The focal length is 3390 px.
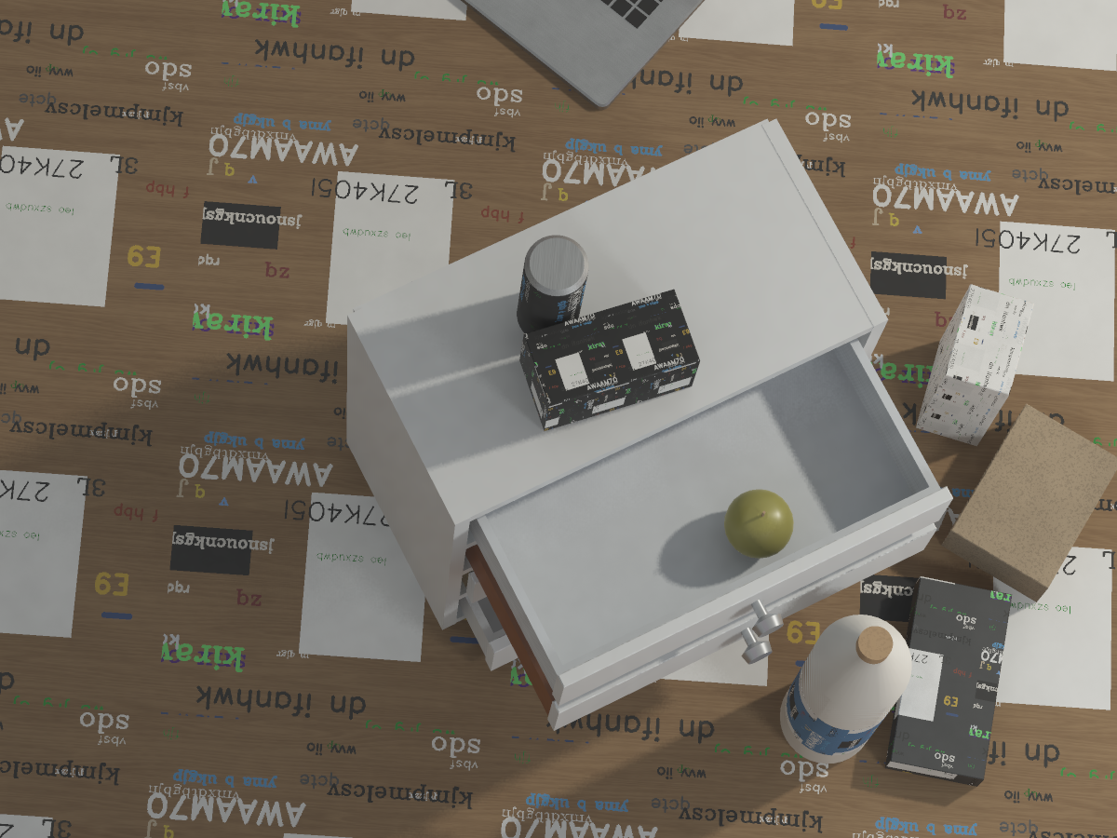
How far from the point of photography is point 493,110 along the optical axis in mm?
3364

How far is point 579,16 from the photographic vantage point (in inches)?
133.33

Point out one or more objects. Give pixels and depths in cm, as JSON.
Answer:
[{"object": "bottle", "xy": [845, 688], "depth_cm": 295.5}]

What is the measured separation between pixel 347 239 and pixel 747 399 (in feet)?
1.714

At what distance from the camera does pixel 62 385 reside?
3255 millimetres

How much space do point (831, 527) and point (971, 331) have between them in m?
0.298

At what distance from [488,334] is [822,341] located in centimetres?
28.7

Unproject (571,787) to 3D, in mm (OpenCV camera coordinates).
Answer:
(12, 344, 3172)

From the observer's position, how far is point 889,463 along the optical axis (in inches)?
117.19

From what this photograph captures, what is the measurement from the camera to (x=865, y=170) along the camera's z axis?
3.370 meters

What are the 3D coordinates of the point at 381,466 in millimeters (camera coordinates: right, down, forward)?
(-162, 44, 3108)

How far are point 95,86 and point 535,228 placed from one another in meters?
0.628

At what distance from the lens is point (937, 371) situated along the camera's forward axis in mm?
3232

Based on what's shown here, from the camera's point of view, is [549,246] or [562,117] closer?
[549,246]

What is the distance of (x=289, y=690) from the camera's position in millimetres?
3182

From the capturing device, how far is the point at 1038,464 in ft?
10.606

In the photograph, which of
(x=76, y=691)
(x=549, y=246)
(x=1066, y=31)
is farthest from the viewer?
(x=1066, y=31)

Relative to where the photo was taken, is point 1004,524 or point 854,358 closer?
point 854,358
